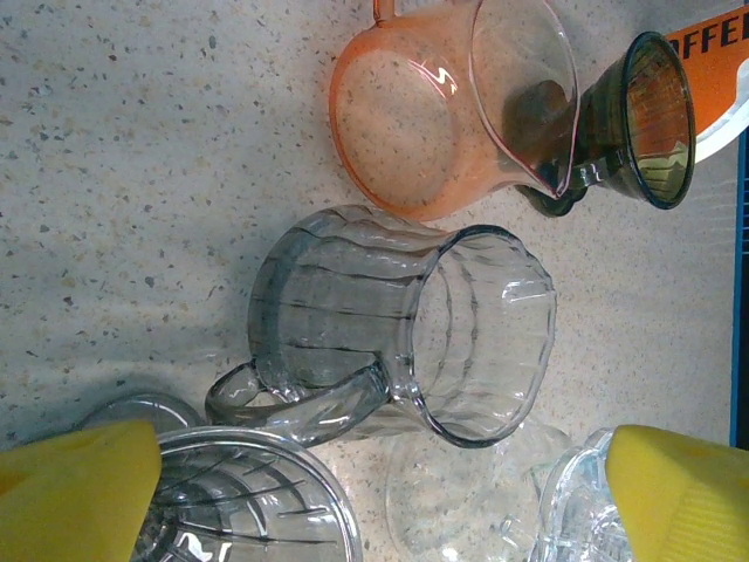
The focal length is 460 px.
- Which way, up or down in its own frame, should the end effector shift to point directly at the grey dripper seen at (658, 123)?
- Up
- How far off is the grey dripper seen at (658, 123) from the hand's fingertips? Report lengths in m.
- Approximately 0.324 m
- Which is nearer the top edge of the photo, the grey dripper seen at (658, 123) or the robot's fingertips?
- The grey dripper seen at (658, 123)
